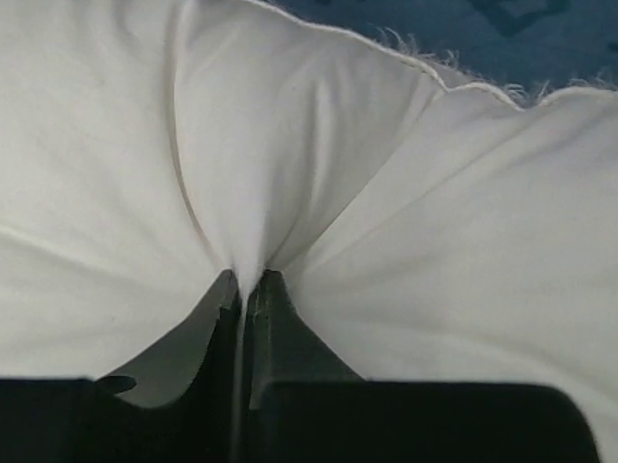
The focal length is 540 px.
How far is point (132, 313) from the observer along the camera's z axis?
15.2 cm

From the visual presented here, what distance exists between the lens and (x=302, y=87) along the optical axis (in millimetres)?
164

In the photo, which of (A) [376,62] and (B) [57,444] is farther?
(A) [376,62]

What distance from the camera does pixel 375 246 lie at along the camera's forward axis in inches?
6.31

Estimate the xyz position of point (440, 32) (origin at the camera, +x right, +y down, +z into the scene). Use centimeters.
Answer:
(7.0, -10.6, 29.0)

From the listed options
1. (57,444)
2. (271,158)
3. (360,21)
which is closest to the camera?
(57,444)

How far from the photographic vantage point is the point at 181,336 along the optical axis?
0.096 metres

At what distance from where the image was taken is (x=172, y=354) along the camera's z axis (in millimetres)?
88

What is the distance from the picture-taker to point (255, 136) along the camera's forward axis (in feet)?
0.504

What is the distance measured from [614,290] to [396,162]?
0.072 m

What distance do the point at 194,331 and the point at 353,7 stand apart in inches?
9.87

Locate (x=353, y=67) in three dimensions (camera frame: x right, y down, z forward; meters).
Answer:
(0.014, -0.053, 0.174)

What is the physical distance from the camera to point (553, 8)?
281 mm

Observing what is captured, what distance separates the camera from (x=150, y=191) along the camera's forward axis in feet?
0.522

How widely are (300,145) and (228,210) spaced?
2.8 cm

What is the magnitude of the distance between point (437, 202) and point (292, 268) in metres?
0.049

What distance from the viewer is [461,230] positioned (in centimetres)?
16.4

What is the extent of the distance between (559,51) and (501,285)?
17.4cm

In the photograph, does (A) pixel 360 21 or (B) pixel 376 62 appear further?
(A) pixel 360 21

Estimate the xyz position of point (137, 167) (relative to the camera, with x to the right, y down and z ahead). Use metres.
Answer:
(-0.052, -0.019, 0.161)

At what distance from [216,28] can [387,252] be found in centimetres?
9.3

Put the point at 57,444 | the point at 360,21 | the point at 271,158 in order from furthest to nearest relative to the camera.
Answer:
the point at 360,21 → the point at 271,158 → the point at 57,444

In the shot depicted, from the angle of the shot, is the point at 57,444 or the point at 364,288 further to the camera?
the point at 364,288
